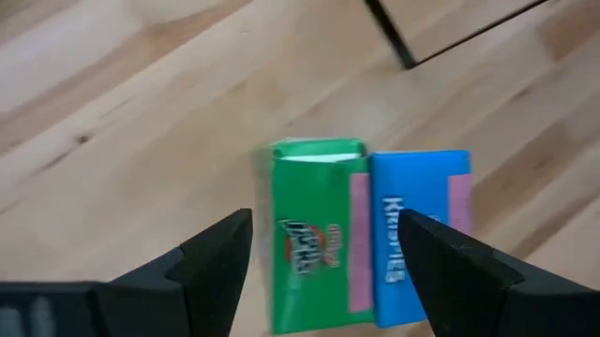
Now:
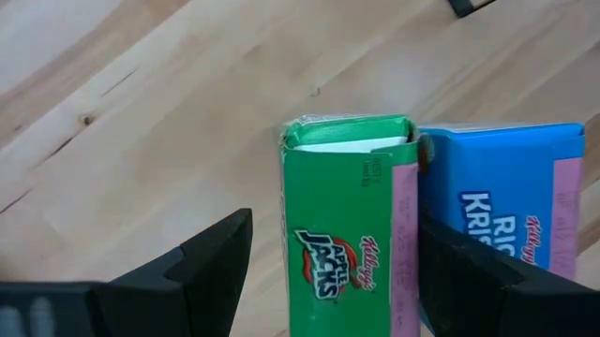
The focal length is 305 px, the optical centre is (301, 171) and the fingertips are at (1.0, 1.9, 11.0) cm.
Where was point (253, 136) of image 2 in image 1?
[234, 157]
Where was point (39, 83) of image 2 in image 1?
[42, 104]
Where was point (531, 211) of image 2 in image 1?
[434, 212]
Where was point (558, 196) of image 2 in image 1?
[453, 201]
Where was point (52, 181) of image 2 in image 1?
[43, 191]
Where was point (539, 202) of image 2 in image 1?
[440, 206]
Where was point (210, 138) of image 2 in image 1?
[196, 157]
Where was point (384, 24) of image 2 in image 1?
[347, 72]
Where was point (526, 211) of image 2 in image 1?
[431, 211]
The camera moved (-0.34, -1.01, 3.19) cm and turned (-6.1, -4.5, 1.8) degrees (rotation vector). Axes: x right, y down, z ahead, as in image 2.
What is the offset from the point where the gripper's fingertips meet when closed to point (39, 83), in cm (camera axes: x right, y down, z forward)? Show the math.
In image 1: (42, 104)
Lens distortion: small
With the camera's turn undone = (42, 104) rotated by (6.1, 4.5, -1.8) degrees = (72, 82)
Shift in x = 72 − 39 = 33 px
Pixels from centre = 72 − 301 = -229 px
Depth = (focal length × move right − pixels from centre × move ahead) ÷ shift = (305 × (-0.34) − (-229) × 3.19) ÷ 33 = (-103.7 − (-730.51)) ÷ 33 = 626.81 ÷ 33 = 19.0 cm
Right of the camera ≈ -16.6 cm
Down from the camera ≈ -5.5 cm
Offset = (right, down, depth) − fingertips = (-16.6, -5.5, 19.0) − (1.0, 1.9, 11.0) = (-17.6, -7.4, 8.0) cm
Would the fingertips close on that exact spot? no
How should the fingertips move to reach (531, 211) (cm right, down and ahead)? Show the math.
In image 1: (434, 212)
Lens distortion: small
With the camera's turn undone = (434, 212) rotated by (6.1, 4.5, -1.8) degrees = (463, 176)
Shift in x = 463 − 531 = -68 px
Pixels from centre = 463 − 301 = 162 px
Depth = (focal length × move right − pixels from centre × move ahead) ÷ shift = (305 × (-0.34) − 162 × 3.19) ÷ (-68) = (-103.7 − 516.78) ÷ (-68) = -620.48 ÷ (-68) = 9.1 cm
Right of the camera = (x − centre x) × depth ÷ focal length = (531 − 301) × 9.1 ÷ 305 = 6.9 cm
Down from the camera = (y − centre y) × depth ÷ focal length = (211 − 171) × 9.1 ÷ 305 = 1.2 cm
Offset = (right, down, depth) − fingertips = (6.9, 1.2, 9.1) − (1.0, 1.9, 11.0) = (5.9, -0.7, -1.9) cm
Would the fingertips close on that exact spot? no
